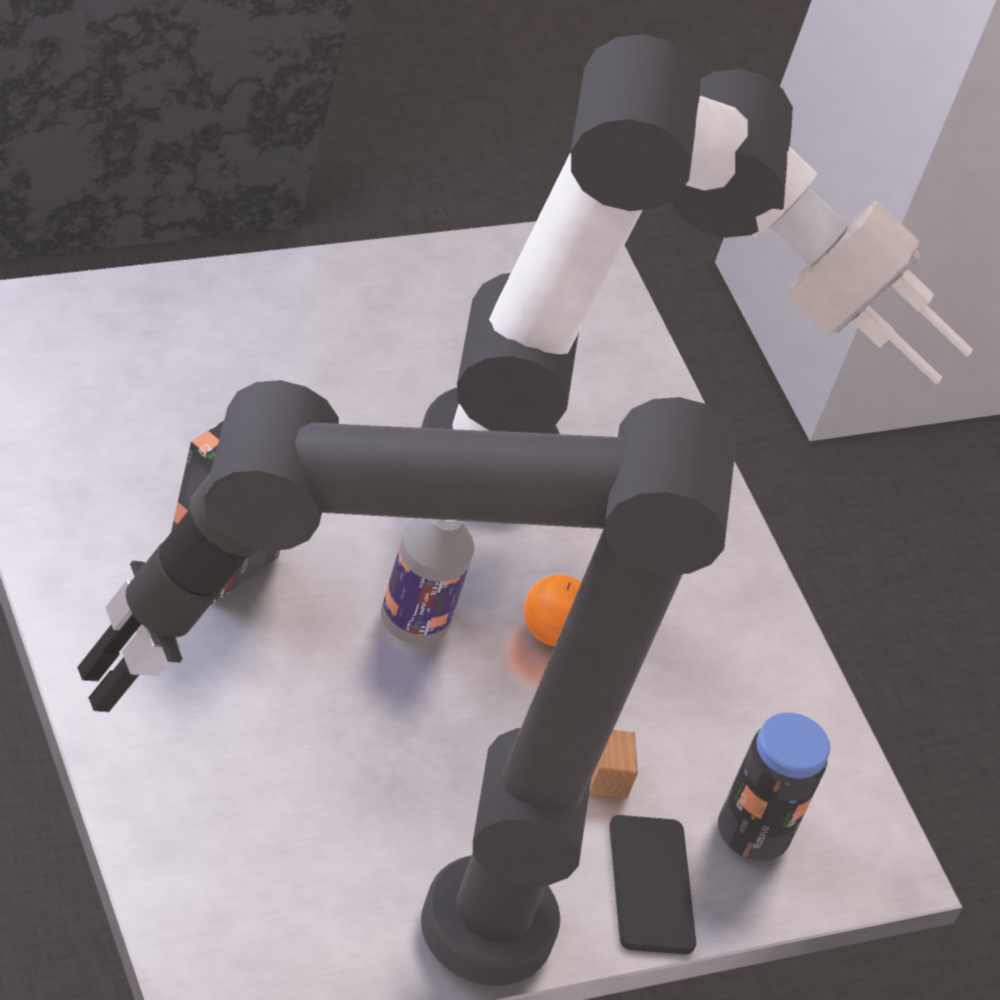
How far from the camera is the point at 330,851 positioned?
3.026 m

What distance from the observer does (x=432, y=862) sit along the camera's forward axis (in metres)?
3.042

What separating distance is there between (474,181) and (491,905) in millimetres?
2145

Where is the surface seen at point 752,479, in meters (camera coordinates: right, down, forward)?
(0.343, -0.028, 4.640)

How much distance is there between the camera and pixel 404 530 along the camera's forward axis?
3.144m

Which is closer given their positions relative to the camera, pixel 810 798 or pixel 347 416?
pixel 810 798

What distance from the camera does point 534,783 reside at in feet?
9.169

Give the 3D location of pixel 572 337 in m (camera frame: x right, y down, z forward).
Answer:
(0.068, -0.153, 3.212)

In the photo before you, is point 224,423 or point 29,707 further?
point 29,707

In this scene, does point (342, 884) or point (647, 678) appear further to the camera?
point (647, 678)

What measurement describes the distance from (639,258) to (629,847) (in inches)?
75.12

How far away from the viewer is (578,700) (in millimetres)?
2707

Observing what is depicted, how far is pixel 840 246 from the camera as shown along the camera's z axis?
316.0 cm

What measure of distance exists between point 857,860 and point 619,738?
9.80 inches

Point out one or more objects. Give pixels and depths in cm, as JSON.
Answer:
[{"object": "jar", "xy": [774, 786], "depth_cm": 303.4}, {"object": "phone", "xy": [652, 884], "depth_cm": 306.8}]

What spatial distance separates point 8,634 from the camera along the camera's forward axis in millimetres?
4195

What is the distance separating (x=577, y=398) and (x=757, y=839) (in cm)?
57.2

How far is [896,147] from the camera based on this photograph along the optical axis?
4.381m
